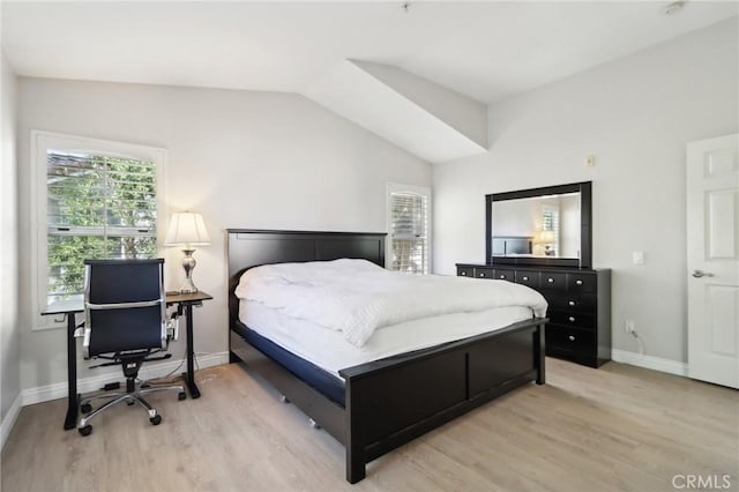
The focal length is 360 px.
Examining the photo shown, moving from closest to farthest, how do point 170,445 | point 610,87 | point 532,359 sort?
point 170,445 → point 532,359 → point 610,87

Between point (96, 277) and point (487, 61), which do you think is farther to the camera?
point (487, 61)

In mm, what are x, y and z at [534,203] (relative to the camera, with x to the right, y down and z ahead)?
(1994, -511, 4320)

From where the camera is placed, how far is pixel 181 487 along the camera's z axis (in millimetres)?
1775

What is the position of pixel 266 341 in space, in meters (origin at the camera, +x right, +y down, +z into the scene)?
(-0.84, 0.78, 2.91)

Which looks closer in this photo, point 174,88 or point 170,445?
point 170,445

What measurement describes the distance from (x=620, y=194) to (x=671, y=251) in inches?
27.5

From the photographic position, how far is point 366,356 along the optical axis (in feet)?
6.38

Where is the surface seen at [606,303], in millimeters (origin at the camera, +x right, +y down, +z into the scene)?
(2414, 581, 3627)

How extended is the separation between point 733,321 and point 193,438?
165 inches

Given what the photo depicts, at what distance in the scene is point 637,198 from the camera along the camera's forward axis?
11.5ft

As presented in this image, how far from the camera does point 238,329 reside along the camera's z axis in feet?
11.4

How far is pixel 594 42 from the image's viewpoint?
10.9 ft

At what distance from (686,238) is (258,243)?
4064 millimetres

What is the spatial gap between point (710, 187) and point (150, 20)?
14.7ft

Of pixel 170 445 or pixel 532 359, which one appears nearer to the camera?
pixel 170 445

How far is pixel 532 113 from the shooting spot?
434 centimetres

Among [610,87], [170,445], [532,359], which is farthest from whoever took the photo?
[610,87]

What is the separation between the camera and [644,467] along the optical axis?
6.25ft

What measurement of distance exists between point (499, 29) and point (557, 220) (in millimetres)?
2146

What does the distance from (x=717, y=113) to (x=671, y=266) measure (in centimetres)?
136

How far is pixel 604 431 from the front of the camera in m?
2.26

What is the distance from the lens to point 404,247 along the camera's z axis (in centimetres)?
527
